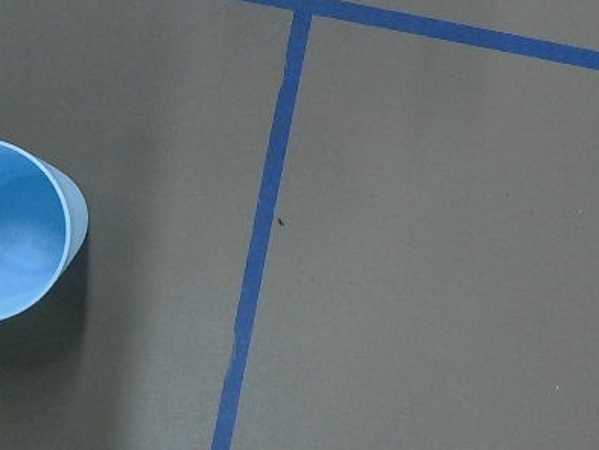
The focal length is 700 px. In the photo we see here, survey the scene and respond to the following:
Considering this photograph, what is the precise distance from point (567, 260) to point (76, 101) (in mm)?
281

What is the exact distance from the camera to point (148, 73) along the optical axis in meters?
0.368

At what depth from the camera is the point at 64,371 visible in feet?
1.239

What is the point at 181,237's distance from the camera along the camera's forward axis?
0.377m

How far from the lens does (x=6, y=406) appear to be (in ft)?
1.235

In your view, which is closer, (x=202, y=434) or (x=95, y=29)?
(x=95, y=29)

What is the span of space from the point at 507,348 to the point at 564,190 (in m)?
0.093

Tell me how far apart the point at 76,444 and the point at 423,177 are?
23.8 centimetres

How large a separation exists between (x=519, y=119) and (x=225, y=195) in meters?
0.165

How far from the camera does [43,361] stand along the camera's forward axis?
0.376 m

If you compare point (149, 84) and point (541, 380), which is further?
point (541, 380)

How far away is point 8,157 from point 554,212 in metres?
0.288

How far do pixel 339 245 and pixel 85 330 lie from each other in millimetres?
145

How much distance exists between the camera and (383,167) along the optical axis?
0.383m

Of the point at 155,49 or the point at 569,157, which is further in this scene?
the point at 569,157

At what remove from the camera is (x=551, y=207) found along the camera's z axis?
1.288ft

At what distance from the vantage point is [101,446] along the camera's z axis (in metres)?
0.383

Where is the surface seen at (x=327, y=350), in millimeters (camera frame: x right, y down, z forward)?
(15, 68, 389)

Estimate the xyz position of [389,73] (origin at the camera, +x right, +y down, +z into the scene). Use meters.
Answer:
(0.049, -0.082, 0.379)

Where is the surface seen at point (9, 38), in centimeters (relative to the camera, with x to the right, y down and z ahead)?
(-15.3, -9.8, 36.0)

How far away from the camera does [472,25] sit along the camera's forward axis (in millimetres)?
380
